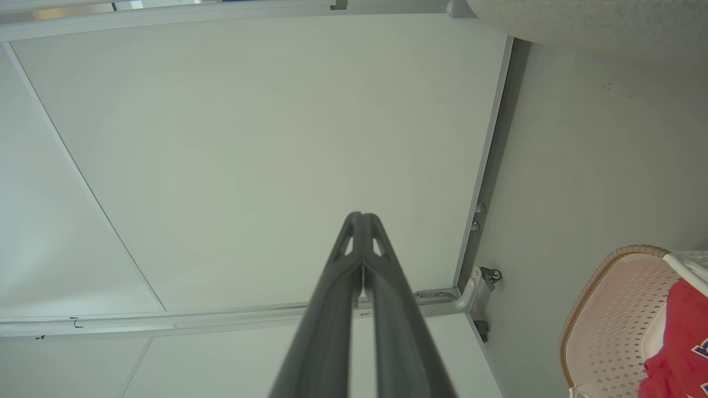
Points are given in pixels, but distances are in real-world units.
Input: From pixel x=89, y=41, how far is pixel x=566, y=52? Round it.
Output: 1.06 m
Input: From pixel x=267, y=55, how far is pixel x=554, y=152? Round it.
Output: 0.71 m
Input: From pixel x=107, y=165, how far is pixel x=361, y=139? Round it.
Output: 0.71 m
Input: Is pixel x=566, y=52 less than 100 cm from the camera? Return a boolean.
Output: true
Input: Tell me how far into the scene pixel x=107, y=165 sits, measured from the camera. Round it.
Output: 0.74 m
